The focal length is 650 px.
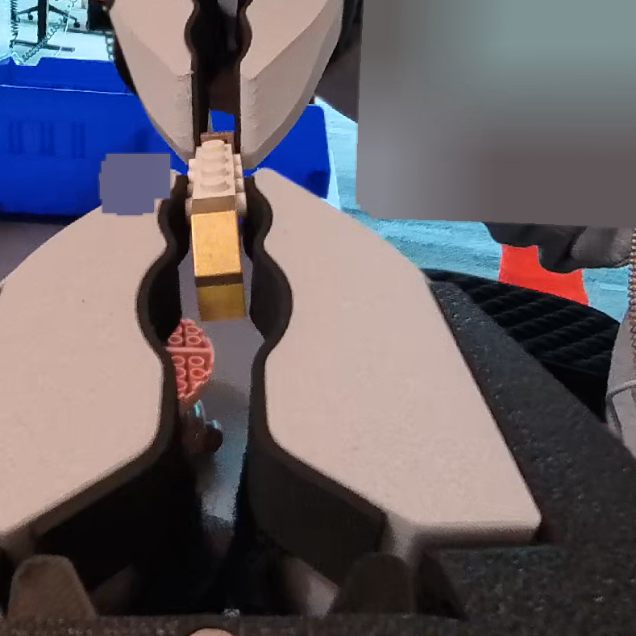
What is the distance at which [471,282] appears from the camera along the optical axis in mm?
536

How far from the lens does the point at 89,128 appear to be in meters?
0.44

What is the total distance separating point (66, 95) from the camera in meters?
0.42

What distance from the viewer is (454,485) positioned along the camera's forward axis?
74 mm

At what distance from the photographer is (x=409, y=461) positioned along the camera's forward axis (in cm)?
7.5

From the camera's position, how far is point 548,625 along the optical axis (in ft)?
0.21

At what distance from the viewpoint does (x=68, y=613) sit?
5.8 centimetres

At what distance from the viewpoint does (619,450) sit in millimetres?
80
